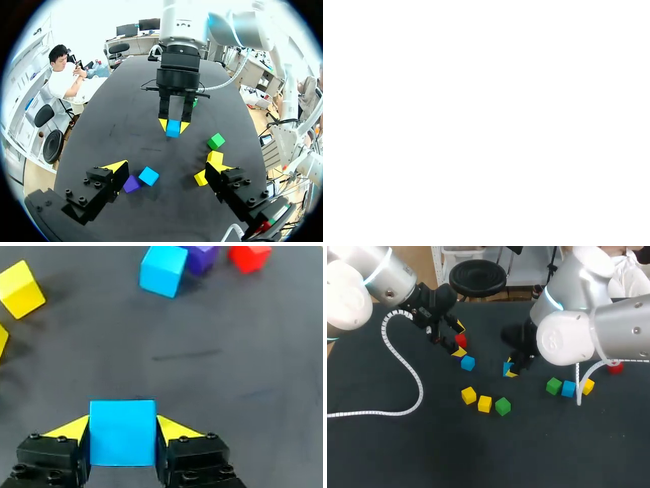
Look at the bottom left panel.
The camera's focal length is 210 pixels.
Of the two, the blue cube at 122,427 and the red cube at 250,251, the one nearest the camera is the blue cube.
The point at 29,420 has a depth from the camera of 12.2 cm.
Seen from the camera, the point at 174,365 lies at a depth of 15.0 cm.
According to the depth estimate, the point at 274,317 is 17.7 cm from the camera.
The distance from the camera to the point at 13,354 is 13.4 cm.
